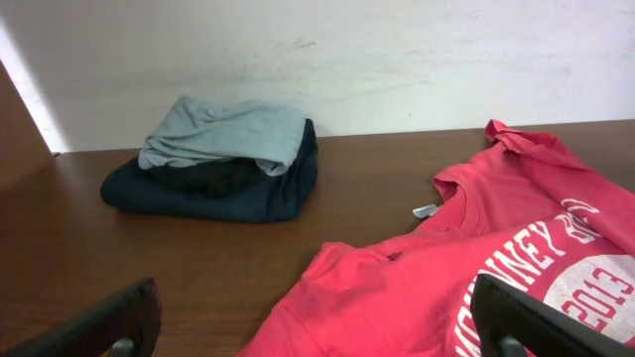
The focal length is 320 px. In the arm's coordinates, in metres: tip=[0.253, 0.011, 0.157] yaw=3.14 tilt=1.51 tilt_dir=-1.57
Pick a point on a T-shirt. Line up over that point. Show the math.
T-shirt: pixel (561, 252)
Where the gripper would land: below the image
Error right in the image ≈ 0.228 m
Error up in the image ≈ 0.168 m
Image right, in the arm's axes = (cos(yaw), sin(yaw)) = (cos(3.14), sin(3.14)) = (-1.000, 0.002)
Image up, in the arm's axes = (-sin(yaw), cos(yaw)) = (-0.002, -1.000)
Move = error right · image right + error up · image up = 0.228 · (-1.000, 0.002) + 0.168 · (-0.002, -1.000) = (-0.228, -0.168) m
Target = tip + move = (0.253, 0.011) + (-0.228, -0.168) = (0.025, -0.157) m
Length of the move = √((-0.228)² + (-0.168)²) = 0.283 m
Lined up before moving (within 0.02 m)? 0.283 ≥ 0.02, so no
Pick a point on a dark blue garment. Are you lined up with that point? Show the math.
Dark blue garment: pixel (270, 202)
Where the gripper would land: below the image
Error right in the image ≈ -0.067 m
Error up in the image ≈ 0.264 m
Image right, in the arm's axes = (cos(yaw), sin(yaw)) = (cos(3.14), sin(3.14)) = (-1.000, 0.002)
Image up, in the arm's axes = (-sin(yaw), cos(yaw)) = (-0.002, -1.000)
Move = error right · image right + error up · image up = -0.067 · (-1.000, 0.002) + 0.264 · (-0.002, -1.000) = (0.066, -0.264) m
Target = tip + move = (0.253, 0.011) + (0.066, -0.264) = (0.319, -0.253) m
Length of the move = √(0.066² + (-0.264)²) = 0.272 m
Lined up (within 0.02 m)? 0.272 ≥ 0.02, so no
